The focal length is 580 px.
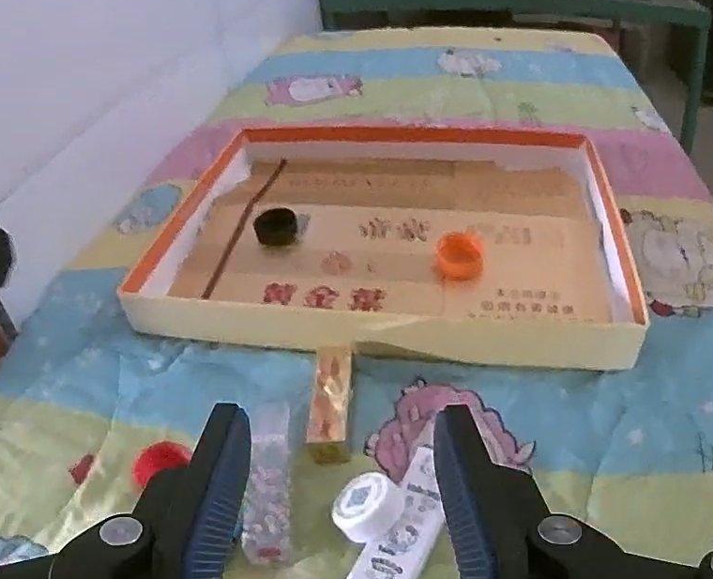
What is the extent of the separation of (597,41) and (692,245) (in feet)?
1.75

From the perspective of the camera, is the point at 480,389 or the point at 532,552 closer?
the point at 532,552

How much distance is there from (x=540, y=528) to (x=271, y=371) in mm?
245

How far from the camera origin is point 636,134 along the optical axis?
506mm

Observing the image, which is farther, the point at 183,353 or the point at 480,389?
the point at 183,353

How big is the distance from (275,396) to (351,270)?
10.6cm

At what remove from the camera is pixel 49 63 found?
1.212ft

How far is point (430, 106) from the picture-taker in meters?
0.57

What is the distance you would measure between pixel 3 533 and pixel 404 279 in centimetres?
27.5

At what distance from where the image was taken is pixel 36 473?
0.862 feet

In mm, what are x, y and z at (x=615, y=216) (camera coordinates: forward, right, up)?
(346, 168, 46)

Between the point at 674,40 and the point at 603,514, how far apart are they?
2.43 metres

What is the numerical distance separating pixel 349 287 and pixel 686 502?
9.04 inches

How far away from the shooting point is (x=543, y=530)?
0.08m

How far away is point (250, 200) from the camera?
439 mm

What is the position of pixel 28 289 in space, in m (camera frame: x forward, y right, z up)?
(0.374, -0.238, -0.002)

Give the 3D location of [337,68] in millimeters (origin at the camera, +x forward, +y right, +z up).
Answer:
(707, -24, 284)

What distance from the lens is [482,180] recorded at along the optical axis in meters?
0.45

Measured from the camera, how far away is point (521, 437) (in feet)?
0.87

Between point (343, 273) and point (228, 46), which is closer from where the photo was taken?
point (343, 273)

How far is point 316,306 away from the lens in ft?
1.15

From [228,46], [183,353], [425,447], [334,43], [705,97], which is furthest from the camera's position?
[705,97]

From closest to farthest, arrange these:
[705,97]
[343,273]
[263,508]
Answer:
1. [263,508]
2. [343,273]
3. [705,97]
